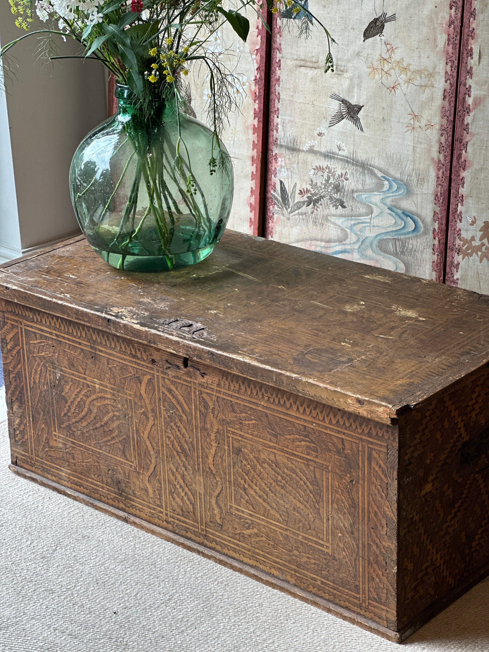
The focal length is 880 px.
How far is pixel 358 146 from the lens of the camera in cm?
267

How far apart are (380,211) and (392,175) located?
0.39 feet

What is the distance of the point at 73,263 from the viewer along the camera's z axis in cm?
196

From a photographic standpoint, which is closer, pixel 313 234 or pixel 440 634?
pixel 440 634

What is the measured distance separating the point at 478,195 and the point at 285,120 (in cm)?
68

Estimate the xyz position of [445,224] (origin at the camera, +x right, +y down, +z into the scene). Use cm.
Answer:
(59, -30, 259)

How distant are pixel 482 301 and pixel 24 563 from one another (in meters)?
1.05

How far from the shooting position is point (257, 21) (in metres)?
2.73

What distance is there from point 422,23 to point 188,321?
1290 millimetres

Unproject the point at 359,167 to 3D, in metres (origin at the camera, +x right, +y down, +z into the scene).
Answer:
(0.35, -0.48, 2.69)

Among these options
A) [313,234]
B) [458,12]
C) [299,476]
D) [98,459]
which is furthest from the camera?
[313,234]

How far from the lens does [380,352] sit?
155 cm

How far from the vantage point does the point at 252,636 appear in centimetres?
156

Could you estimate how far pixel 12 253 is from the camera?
315cm

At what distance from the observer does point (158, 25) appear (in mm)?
1682

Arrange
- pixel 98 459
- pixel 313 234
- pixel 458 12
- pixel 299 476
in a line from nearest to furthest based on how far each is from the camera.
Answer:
pixel 299 476 < pixel 98 459 < pixel 458 12 < pixel 313 234

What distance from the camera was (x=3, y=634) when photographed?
1.57m

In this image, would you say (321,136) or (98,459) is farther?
(321,136)

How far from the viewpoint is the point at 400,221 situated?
2.67 m

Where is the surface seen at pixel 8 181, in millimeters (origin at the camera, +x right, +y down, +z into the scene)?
(-809, -496, 3029)

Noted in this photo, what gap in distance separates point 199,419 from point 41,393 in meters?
0.44

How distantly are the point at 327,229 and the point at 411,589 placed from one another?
4.97 ft
